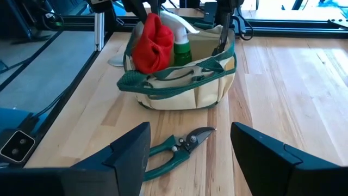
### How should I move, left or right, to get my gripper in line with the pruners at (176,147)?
left

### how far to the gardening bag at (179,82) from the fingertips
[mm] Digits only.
181

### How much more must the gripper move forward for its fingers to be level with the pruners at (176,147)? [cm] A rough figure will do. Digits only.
16

